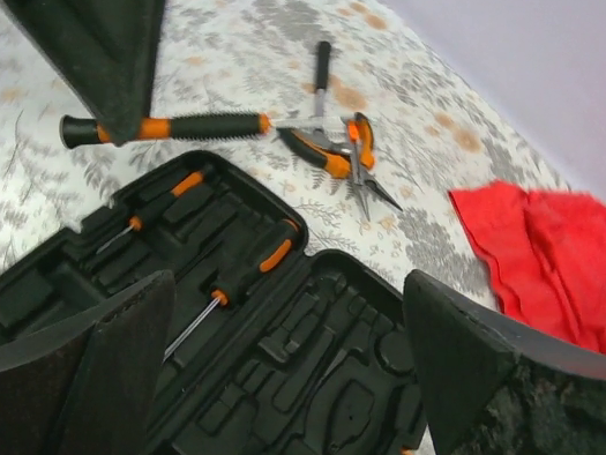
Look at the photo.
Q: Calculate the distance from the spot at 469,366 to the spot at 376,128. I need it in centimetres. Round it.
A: 50 centimetres
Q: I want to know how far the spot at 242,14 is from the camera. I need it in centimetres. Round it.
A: 62 centimetres
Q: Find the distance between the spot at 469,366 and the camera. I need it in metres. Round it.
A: 0.09 metres
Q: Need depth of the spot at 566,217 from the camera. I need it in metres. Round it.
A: 0.54 metres
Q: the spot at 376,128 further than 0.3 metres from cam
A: Yep
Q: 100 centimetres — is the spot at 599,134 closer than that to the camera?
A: Yep
